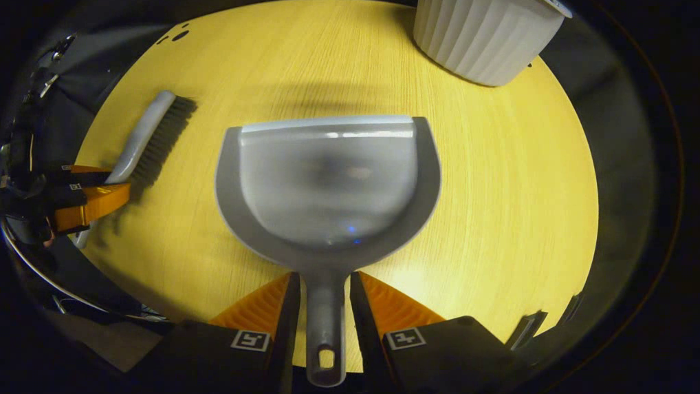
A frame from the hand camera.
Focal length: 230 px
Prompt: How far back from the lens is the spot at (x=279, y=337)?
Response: Estimated at 0.07 meters.

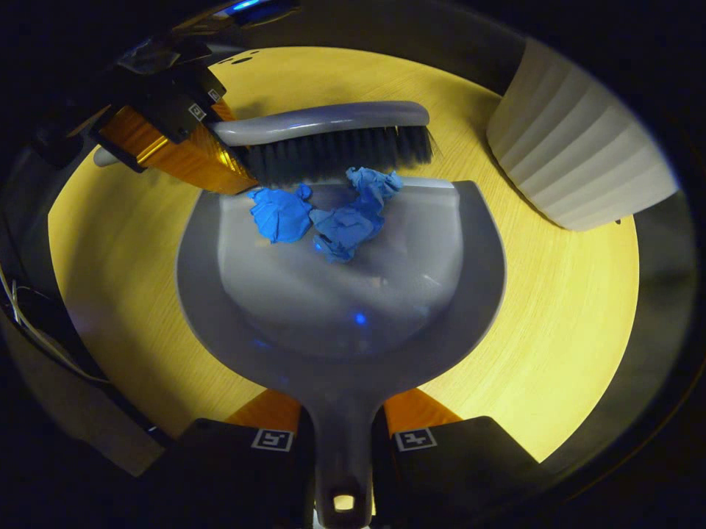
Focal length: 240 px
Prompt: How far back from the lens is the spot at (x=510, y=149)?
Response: Estimated at 0.17 meters.

